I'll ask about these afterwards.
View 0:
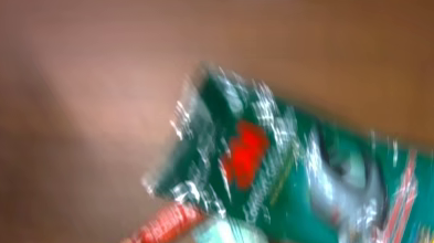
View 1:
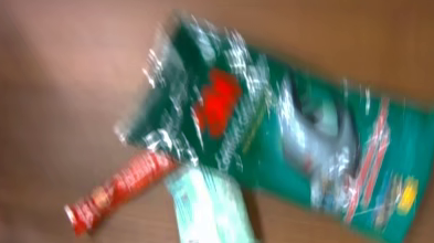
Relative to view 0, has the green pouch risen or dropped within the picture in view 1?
risen
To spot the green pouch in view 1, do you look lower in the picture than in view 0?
no
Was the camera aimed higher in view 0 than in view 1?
yes
